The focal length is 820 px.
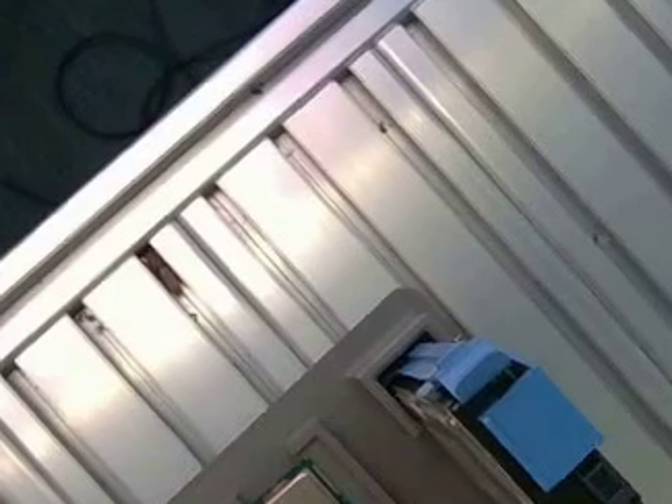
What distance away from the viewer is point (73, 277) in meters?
0.365

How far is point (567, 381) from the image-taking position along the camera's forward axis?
368mm

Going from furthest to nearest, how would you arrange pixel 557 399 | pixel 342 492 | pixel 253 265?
pixel 253 265 > pixel 342 492 > pixel 557 399

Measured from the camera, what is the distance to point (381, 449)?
35.2 centimetres

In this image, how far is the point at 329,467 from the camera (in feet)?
1.126

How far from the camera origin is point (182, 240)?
1.211ft

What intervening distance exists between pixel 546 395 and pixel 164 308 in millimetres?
204

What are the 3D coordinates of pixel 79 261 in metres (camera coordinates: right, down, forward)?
(-0.115, 0.005, 0.367)

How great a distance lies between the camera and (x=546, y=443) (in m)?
0.206

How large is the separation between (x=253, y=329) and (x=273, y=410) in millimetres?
37

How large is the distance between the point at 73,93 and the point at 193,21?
0.206 meters

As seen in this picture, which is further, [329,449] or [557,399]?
[329,449]

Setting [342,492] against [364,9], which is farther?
[364,9]

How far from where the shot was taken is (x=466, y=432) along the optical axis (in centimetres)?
21.4

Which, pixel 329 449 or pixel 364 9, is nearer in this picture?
pixel 329 449

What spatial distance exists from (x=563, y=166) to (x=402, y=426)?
14.6 centimetres

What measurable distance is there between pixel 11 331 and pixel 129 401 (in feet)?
0.200

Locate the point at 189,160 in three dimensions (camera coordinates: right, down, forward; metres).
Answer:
(-0.068, -0.042, 0.383)

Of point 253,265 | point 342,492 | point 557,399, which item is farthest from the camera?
point 253,265

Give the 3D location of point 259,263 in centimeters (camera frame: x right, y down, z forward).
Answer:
(-3.4, 0.6, 36.9)

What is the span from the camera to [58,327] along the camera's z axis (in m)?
0.362

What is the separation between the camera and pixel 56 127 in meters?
1.212

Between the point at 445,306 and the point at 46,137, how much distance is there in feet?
3.219
